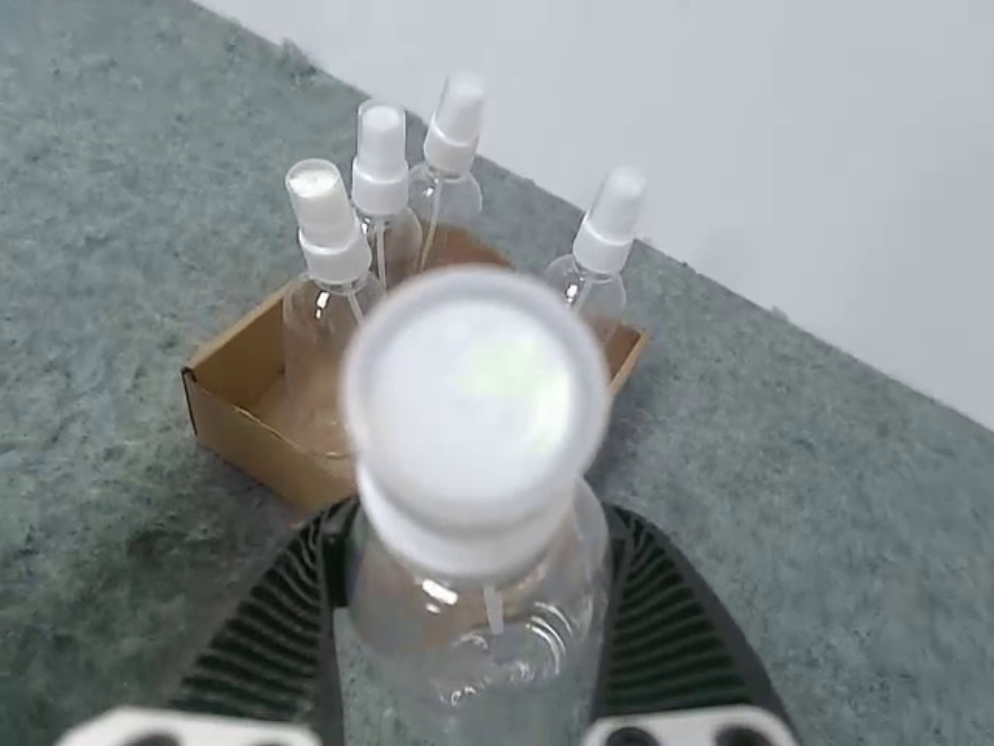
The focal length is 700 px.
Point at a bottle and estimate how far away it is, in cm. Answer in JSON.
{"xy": [474, 389], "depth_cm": 7.0}
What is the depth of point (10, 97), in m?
0.445
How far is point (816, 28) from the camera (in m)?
0.361
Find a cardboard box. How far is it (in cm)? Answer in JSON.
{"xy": [233, 379], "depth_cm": 31.3}
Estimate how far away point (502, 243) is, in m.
0.456
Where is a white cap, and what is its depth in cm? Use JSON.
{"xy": [333, 241], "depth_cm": 23.7}
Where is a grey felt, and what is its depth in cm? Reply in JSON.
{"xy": [823, 490], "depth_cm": 38.2}
